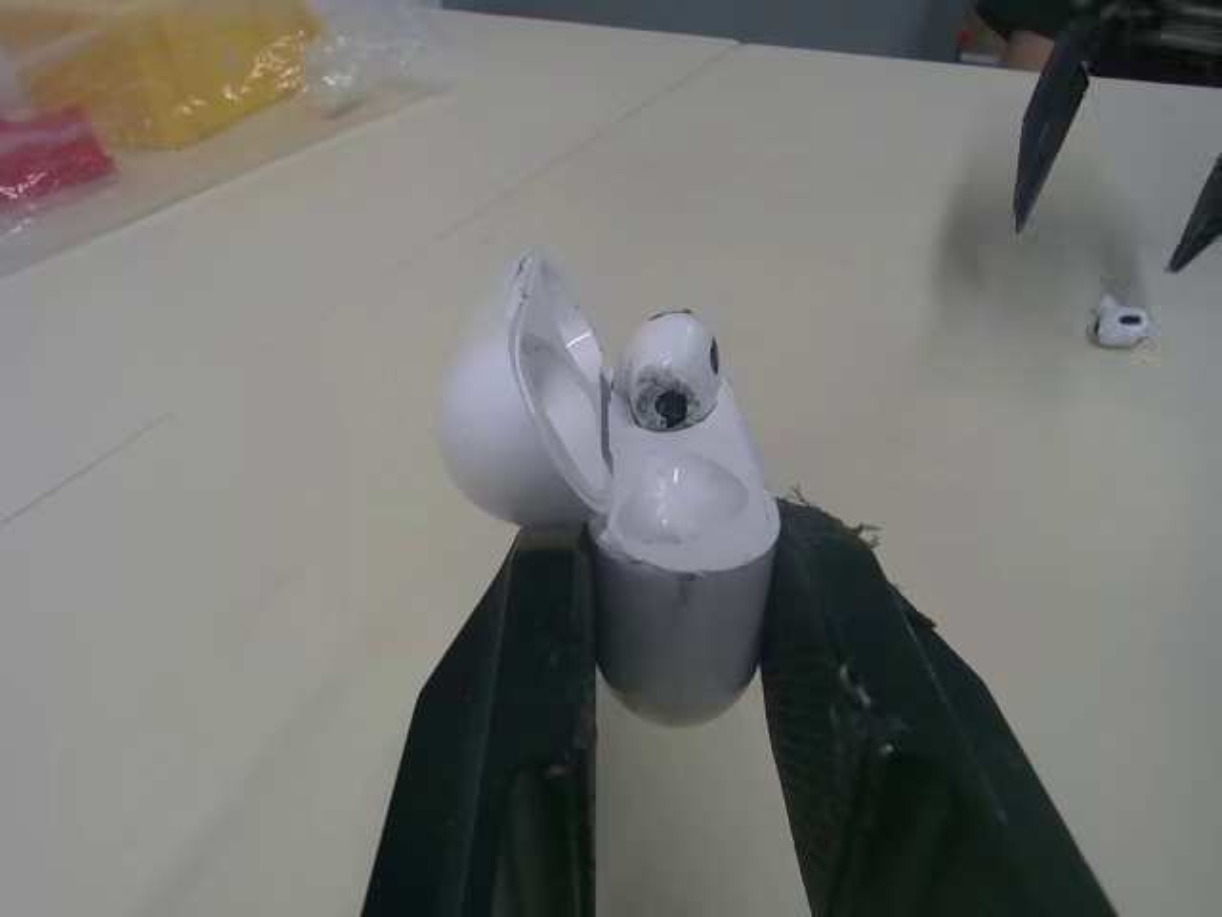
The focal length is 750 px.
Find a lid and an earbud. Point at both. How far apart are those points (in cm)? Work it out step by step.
Lid: at (524, 400), depth ~ 7.0 cm
Earbud: at (669, 377), depth ~ 8.7 cm
Difference across the image ~ 1.5 cm
Depth difference = 8.7 - 7.0 = 1.7 cm
Total distance = sqrt(difference across the image**2 + depth difference**2) = sqrt(1.5**2 + 1.7**2) = 2.3 cm
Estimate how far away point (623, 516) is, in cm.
7.5
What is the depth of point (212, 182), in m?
0.403
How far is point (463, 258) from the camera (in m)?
0.331
